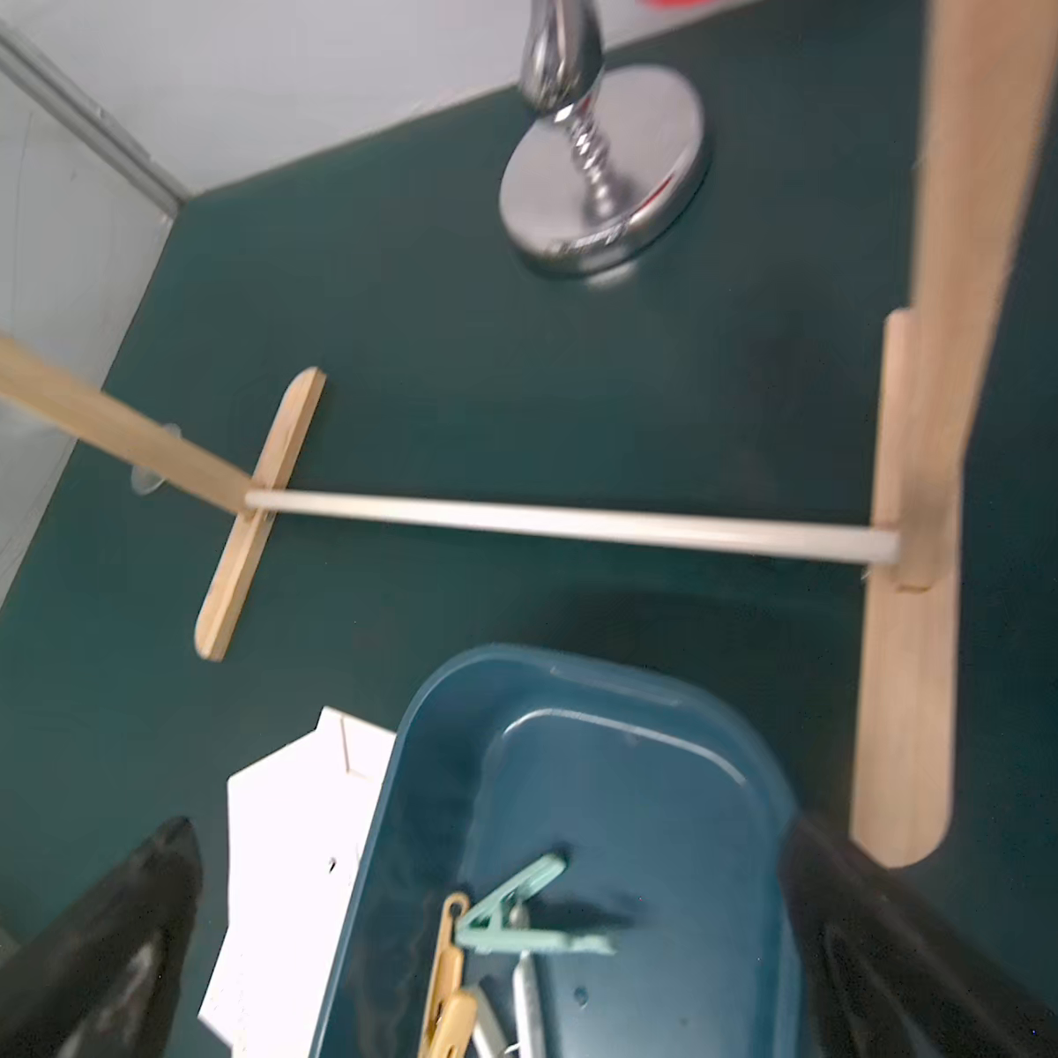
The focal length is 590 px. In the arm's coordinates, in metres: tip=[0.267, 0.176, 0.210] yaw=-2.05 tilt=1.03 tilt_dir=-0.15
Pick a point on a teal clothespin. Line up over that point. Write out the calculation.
Teal clothespin: pixel (480, 931)
Going straight down, the gripper lands at: (711, 853)
Gap right in the picture ≈ -0.106 m
Gap up in the picture ≈ -0.032 m
Picture right, in the arm's axes = (cos(yaw), sin(yaw)) = (cos(-2.05), sin(-2.05)) = (-0.461, -0.887)
Picture up, in the arm's axes = (-sin(yaw), cos(yaw)) = (0.887, -0.461)
Move = gap right * picture right + gap up * picture up = -0.106 * (-0.461, -0.887) + (-0.032) * (0.887, -0.461) = (0.020, 0.109) m
New position = tip + move = (0.267, 0.176) + (0.020, 0.109) = (0.287, 0.285) m
Length of the move = sqrt(0.020^2 + 0.109^2) = 0.111 m
Lined up before the move (within 0.02 m)? 0.111 >= 0.02, so no
